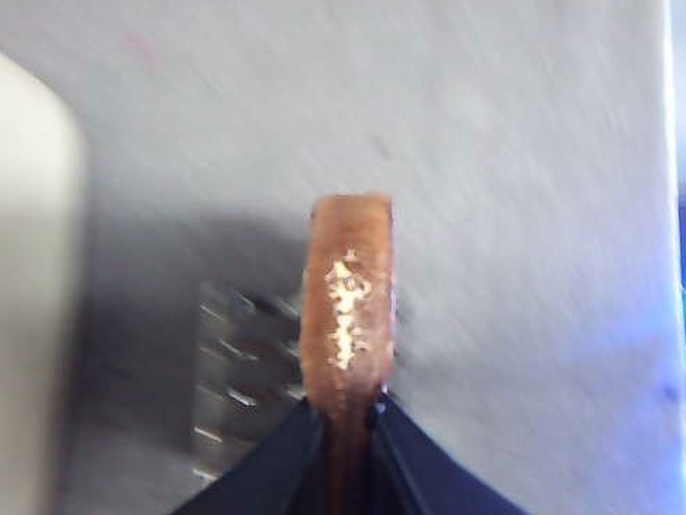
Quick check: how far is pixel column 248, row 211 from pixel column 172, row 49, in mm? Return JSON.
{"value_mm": 97}
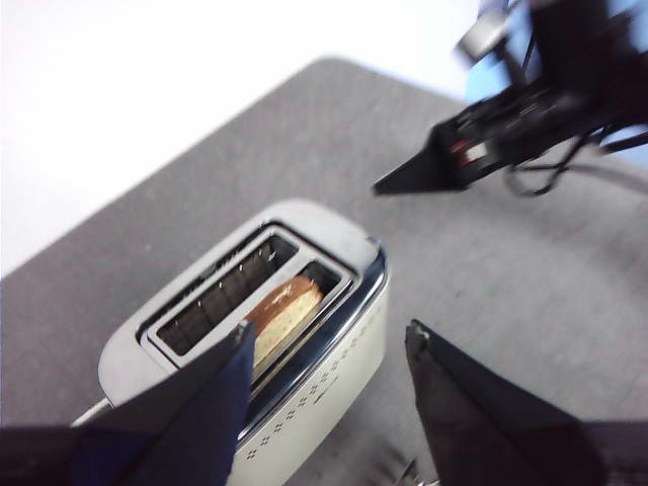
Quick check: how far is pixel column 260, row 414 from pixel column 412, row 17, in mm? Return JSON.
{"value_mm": 1214}
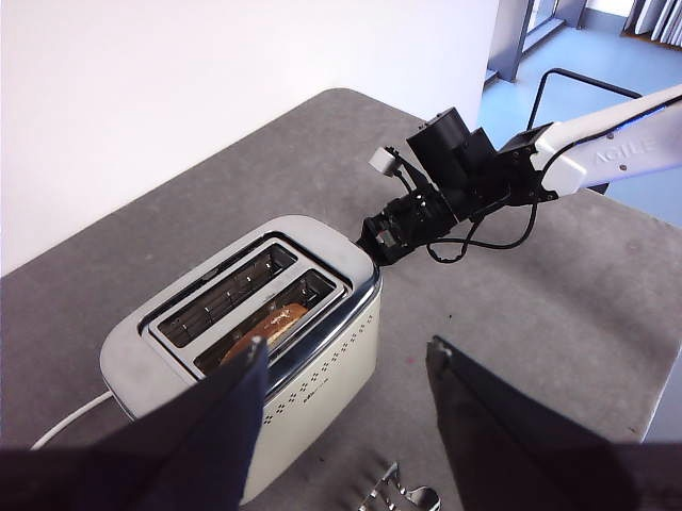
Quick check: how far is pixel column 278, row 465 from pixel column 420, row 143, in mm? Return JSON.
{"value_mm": 367}
